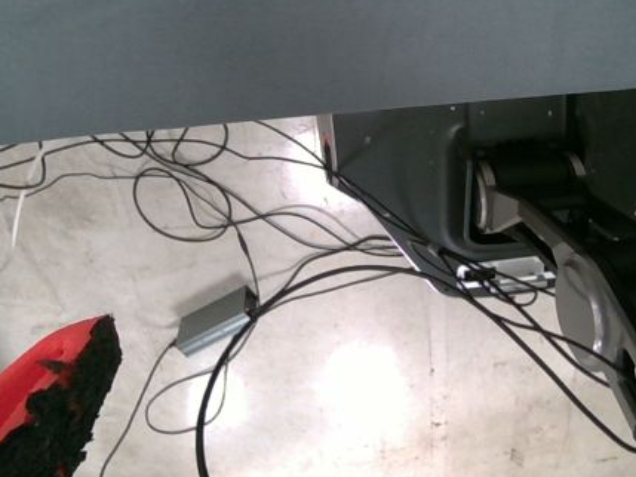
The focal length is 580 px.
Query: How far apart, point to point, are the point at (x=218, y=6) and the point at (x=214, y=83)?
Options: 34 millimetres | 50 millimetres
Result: 34 millimetres
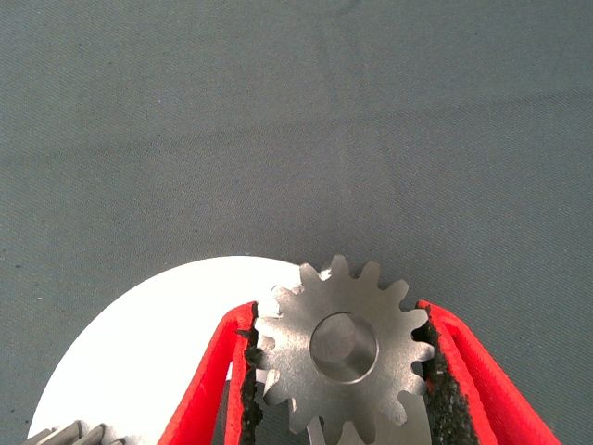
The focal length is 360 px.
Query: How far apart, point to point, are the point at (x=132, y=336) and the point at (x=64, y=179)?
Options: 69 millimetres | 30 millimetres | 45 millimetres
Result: 69 millimetres
